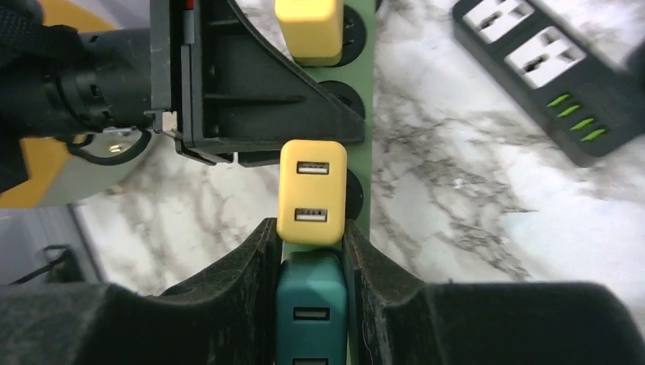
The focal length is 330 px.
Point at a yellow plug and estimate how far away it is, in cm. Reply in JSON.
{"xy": [312, 159], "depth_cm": 12.5}
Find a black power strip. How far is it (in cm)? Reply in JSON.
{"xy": [581, 99], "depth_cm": 21.8}
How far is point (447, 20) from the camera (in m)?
0.297
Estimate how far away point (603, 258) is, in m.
0.224
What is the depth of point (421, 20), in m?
0.308
